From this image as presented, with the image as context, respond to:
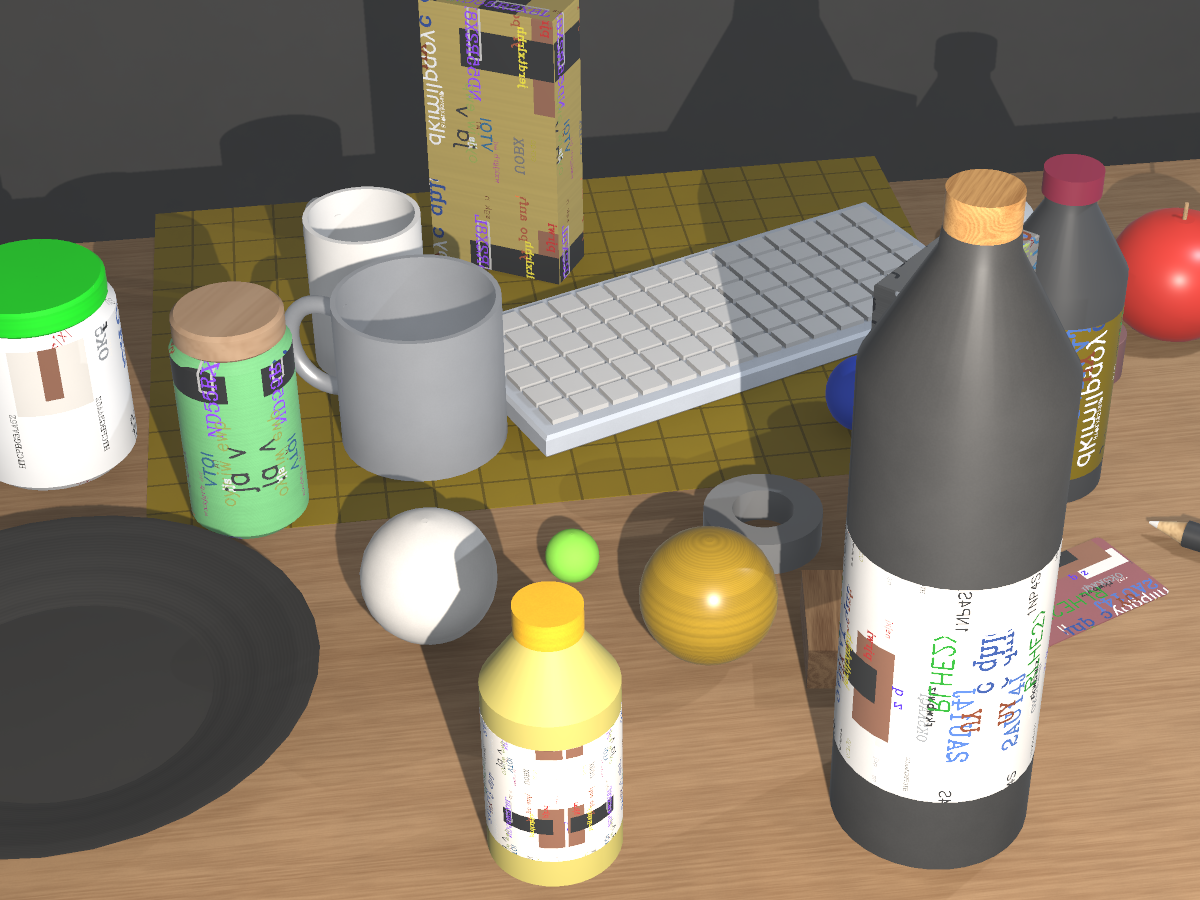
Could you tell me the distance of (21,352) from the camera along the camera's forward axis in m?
1.171

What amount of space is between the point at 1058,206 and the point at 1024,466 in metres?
0.293

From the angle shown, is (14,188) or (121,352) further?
(14,188)

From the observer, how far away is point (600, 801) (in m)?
0.968

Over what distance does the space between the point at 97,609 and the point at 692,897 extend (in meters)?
0.350

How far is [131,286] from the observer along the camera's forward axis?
1.401m

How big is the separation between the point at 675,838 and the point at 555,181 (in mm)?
482

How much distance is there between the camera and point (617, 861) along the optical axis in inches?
39.28

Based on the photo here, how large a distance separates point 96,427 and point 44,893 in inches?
12.06

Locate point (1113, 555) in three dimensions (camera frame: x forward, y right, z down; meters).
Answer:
(1.169, 0.263, 0.054)

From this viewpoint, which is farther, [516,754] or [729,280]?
[729,280]

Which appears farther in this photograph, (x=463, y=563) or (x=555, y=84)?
(x=555, y=84)

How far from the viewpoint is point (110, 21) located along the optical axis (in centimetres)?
167.9

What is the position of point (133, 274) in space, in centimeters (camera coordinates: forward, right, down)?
(141.3, -28.9, -10.9)

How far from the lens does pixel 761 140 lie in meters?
1.806

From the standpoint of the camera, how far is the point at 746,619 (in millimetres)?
1068

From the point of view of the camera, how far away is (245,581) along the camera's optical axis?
1.135 metres
